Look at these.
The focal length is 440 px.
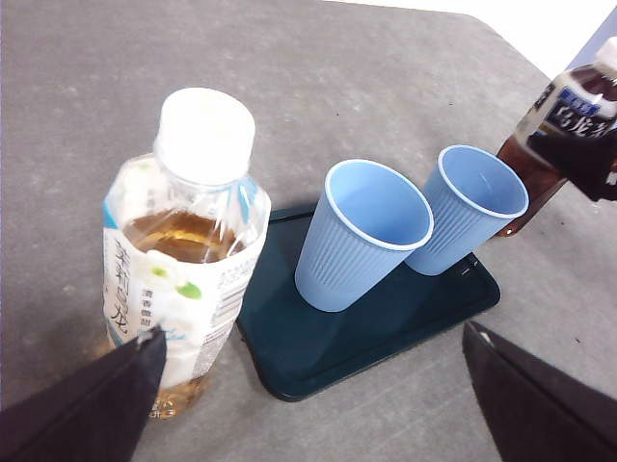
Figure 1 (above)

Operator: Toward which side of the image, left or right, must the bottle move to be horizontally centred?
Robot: right
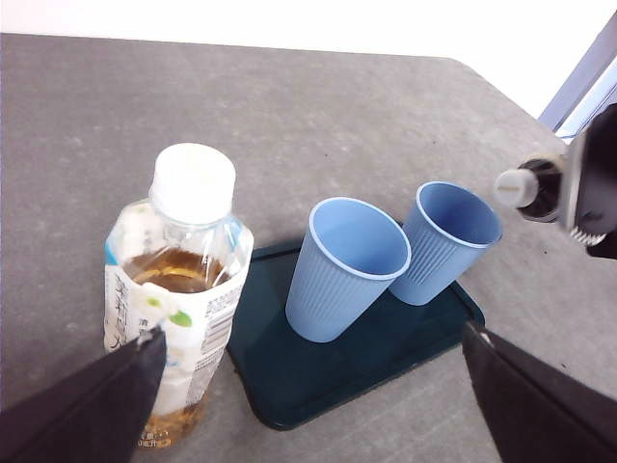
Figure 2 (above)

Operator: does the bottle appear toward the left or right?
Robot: left
